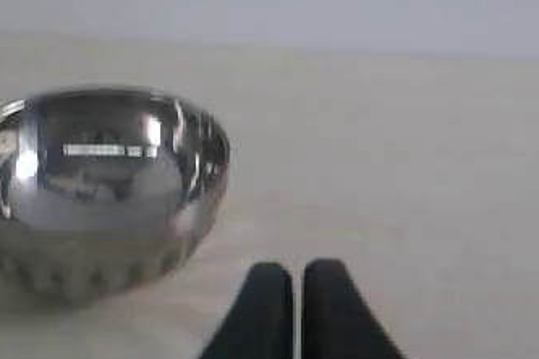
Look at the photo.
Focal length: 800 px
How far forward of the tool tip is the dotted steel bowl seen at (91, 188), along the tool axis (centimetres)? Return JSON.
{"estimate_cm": 31.2}
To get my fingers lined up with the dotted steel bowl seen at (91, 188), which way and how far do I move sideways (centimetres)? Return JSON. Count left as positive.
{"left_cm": 11.7}
